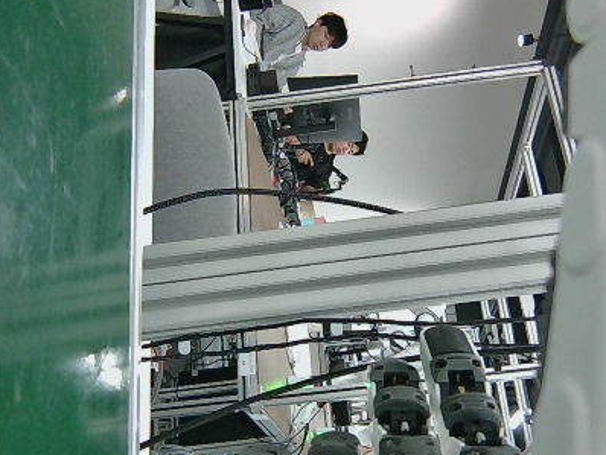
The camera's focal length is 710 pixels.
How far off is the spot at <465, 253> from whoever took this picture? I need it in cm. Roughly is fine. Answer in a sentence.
The depth of the spot at <465, 253> is 46 centimeters.

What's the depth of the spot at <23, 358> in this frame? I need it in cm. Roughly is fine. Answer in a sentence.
The spot at <23, 358> has a depth from the camera of 22 centimeters.

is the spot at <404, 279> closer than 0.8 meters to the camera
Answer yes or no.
yes

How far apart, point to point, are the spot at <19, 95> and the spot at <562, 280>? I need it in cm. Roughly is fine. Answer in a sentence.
Measured in 3D, the distance from the spot at <19, 95> to the spot at <562, 280> is 22 centimeters.

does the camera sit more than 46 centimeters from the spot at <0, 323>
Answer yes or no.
no

